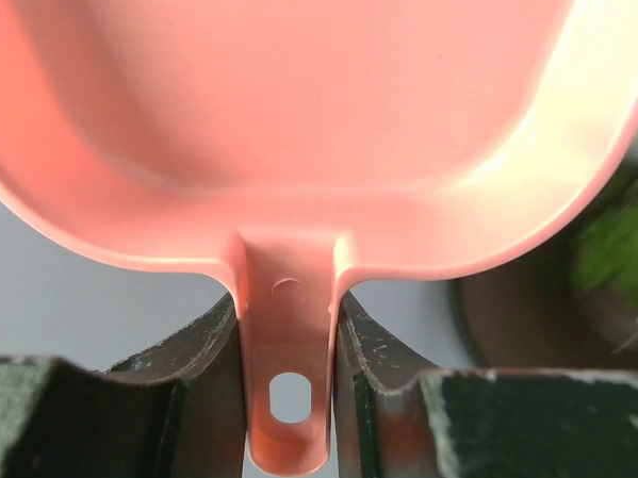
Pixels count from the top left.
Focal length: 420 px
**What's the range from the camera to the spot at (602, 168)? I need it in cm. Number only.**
8.8

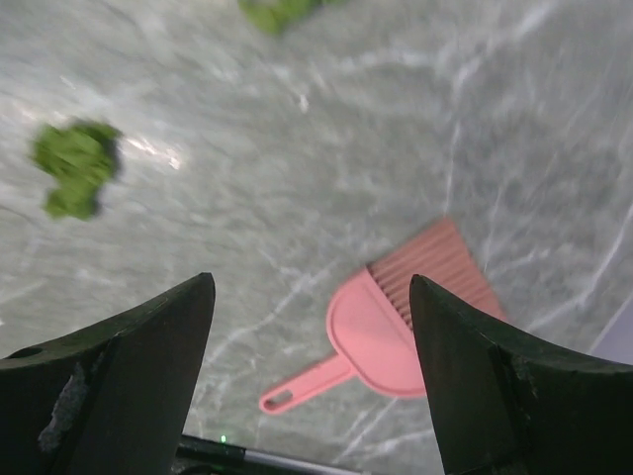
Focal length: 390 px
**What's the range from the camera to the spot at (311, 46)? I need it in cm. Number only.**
20.7

